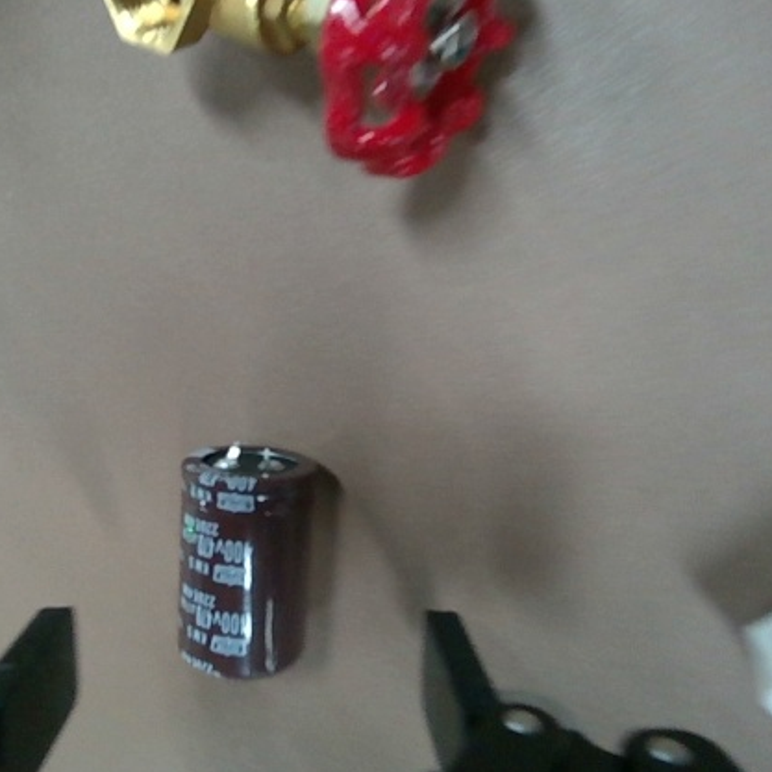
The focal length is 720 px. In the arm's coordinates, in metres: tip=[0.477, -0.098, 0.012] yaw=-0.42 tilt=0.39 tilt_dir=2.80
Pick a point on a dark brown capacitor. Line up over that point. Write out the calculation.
Dark brown capacitor: at (245, 560)
Spot straight below the gripper: (247, 660)
Error right in the picture ≈ 0.004 m
Error up in the picture ≈ 0.027 m
Picture right, in the arm's axes = (cos(yaw), sin(yaw)) = (cos(-0.42), sin(-0.42)) = (0.913, -0.408)
Picture up, in the arm's axes = (-sin(yaw), cos(yaw)) = (0.408, 0.913)
Move = error right × picture right + error up × picture up = 0.004 × (0.913, -0.408) + 0.027 × (0.408, 0.913) = (0.015, 0.023) m
Target = tip + move = (0.477, -0.098) + (0.015, 0.023) = (0.492, -0.075) m
Distance to move = √(0.015² + 0.023²) = 0.027 m
Lined up before the move (within 0.02 m)? 0.027 ≥ 0.02, so no
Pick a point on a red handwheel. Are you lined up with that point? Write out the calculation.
Red handwheel: at (400, 45)
Spot straight below the gripper: (247, 660)
Error right in the picture ≈ 0.043 m
Error up in the picture ≈ 0.120 m
Picture right, in the arm's axes = (cos(yaw), sin(yaw)) = (cos(-0.42), sin(-0.42)) = (0.913, -0.408)
Picture up, in the arm's axes = (-sin(yaw), cos(yaw)) = (0.408, 0.913)
Move = error right × picture right + error up × picture up = 0.043 × (0.913, -0.408) + 0.120 × (0.408, 0.913) = (0.088, 0.092) m
Target = tip + move = (0.477, -0.098) + (0.088, 0.092) = (0.565, -0.006) m
Distance to move = √(0.088² + 0.092²) = 0.127 m
Lined up (within 0.02 m)? 0.127 ≥ 0.02, so no
